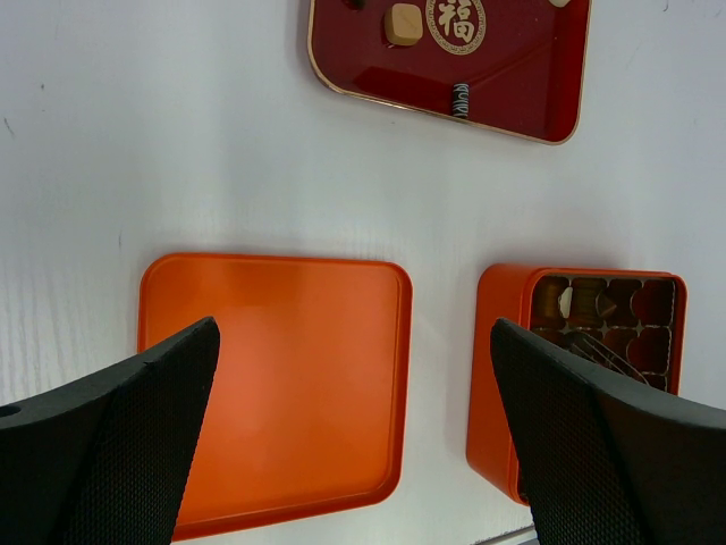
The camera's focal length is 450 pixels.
Horizontal move in the image needed to bring the red tray at <523, 74> to the tan square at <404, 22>: left.
The photo shows the red tray at <523, 74>, relative to the orange lid, on the right.
In image terms, the vertical direction the red tray at <523, 74> must move to reach the orange lid is down.
Sliding the orange lid over to the tan square would move it in the image in this vertical direction: up.
